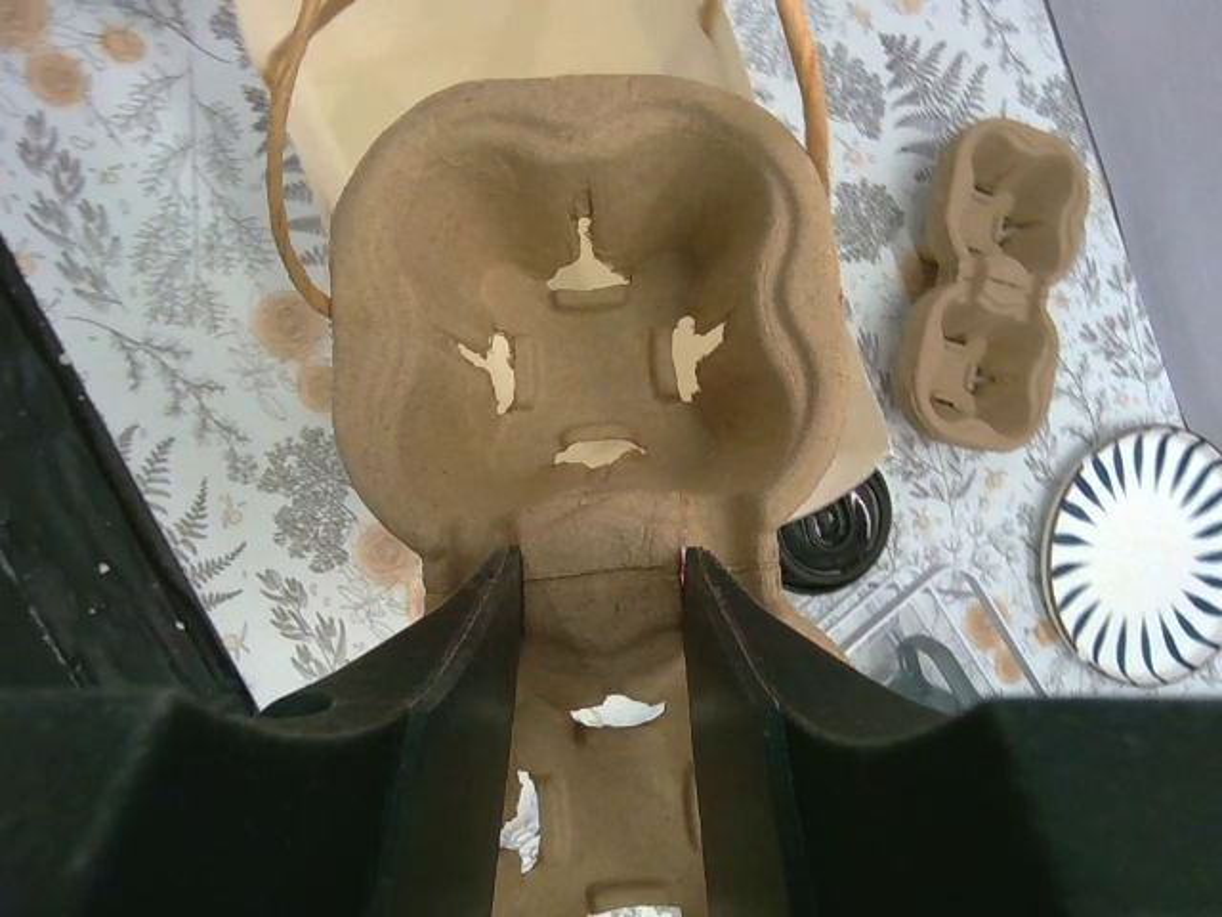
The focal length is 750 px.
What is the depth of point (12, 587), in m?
0.410
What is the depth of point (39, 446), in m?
0.411
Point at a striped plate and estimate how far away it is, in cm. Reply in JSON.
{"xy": [1131, 568], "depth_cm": 58.2}
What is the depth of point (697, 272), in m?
0.185
